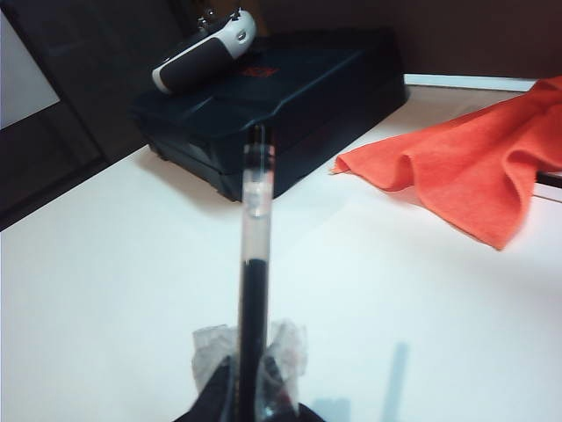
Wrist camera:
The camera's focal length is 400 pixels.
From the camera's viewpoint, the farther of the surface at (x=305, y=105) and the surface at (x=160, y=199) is the surface at (x=160, y=199).
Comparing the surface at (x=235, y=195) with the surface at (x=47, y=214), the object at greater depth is the surface at (x=47, y=214).
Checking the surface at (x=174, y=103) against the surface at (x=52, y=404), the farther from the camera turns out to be the surface at (x=174, y=103).
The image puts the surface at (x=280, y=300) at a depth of 31.8cm.
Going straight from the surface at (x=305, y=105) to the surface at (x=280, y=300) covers 21.5cm.
